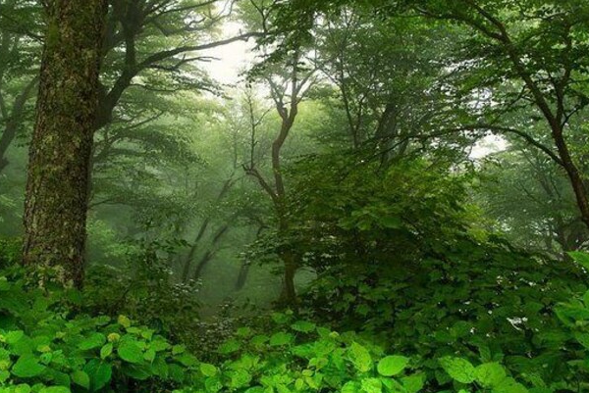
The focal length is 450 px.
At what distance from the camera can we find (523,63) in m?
5.75

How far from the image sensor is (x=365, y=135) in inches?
601

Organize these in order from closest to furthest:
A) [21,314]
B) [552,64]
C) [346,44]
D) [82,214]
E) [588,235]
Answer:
1. [21,314]
2. [82,214]
3. [552,64]
4. [346,44]
5. [588,235]

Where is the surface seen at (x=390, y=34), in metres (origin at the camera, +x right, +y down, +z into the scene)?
(2.36, -4.04, 11.26)

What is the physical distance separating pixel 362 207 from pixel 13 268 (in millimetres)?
3231

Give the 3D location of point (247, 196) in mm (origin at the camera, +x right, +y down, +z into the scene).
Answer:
(-1754, -18, 16752)

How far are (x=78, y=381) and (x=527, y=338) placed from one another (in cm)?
245

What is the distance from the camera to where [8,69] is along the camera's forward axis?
1286 cm

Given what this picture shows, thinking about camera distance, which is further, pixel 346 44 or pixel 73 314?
pixel 346 44

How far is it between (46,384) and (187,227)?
102ft

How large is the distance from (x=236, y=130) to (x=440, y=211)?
2309 cm

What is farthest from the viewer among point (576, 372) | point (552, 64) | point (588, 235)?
point (588, 235)

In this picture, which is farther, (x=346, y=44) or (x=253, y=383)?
(x=346, y=44)

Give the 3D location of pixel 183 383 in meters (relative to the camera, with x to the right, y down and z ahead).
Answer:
(-0.51, 0.85, 2.09)

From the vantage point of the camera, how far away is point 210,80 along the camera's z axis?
14907 mm

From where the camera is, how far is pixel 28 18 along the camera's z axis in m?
9.85

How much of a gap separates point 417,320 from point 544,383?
191 centimetres

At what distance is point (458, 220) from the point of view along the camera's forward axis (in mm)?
5472

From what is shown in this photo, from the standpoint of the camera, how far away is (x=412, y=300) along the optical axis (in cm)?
413

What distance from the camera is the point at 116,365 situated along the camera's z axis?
192 centimetres

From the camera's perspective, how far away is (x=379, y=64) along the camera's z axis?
12.8 metres

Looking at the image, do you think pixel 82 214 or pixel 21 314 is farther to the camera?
pixel 82 214

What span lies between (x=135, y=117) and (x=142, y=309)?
1706cm
